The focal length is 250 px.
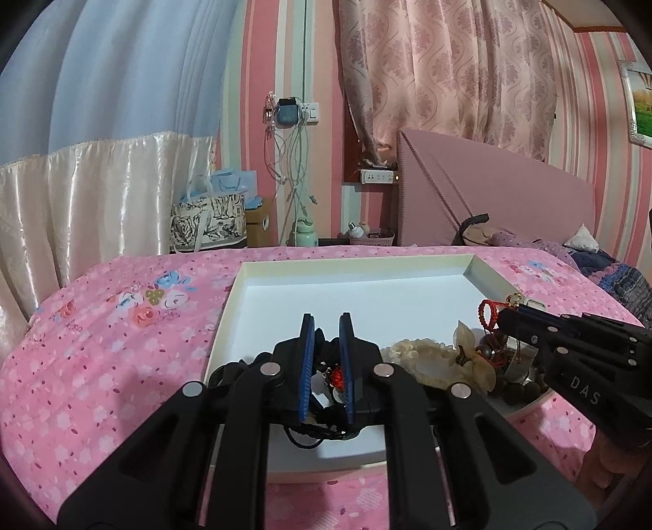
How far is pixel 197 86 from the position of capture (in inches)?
24.52

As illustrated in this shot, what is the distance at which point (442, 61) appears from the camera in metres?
0.767

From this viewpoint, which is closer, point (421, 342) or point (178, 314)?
point (421, 342)

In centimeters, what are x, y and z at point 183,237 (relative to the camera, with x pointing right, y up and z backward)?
(-39.0, 6.5, -60.7)

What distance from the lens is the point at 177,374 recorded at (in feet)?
0.558

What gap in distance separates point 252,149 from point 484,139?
44.25 inches

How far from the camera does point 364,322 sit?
0.808 ft

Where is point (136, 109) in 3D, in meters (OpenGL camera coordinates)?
(-0.406, 0.325, -0.348)

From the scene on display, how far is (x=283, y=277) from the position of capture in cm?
29.9

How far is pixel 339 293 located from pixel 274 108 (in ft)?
2.954

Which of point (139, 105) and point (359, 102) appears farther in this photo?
point (359, 102)

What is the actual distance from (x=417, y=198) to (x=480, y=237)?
13.10 inches

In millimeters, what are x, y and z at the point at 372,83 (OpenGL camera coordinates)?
(192, 731, -840)

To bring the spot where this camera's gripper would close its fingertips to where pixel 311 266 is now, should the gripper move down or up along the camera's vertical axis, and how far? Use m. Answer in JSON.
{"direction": "up", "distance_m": 0.028}

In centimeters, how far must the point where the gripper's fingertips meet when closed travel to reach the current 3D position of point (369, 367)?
5.1

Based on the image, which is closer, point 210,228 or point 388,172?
point 210,228

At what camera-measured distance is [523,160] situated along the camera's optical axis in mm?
983

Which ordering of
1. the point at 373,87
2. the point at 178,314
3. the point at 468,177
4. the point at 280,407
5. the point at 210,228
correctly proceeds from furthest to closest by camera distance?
the point at 468,177 → the point at 373,87 → the point at 210,228 → the point at 178,314 → the point at 280,407

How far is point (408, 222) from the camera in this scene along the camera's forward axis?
3.249 feet

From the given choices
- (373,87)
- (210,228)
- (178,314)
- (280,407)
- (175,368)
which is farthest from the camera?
(373,87)

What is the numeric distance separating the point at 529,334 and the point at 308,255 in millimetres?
309

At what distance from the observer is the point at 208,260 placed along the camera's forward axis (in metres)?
0.344

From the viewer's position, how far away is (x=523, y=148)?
39.13 inches

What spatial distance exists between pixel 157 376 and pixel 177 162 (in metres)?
0.620

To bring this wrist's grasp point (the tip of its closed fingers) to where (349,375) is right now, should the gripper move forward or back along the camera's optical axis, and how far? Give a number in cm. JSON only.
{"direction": "back", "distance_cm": 5.3}

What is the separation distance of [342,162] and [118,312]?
968 millimetres

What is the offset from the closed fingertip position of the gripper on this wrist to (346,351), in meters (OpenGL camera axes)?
(0.008, 0.001, 0.040)
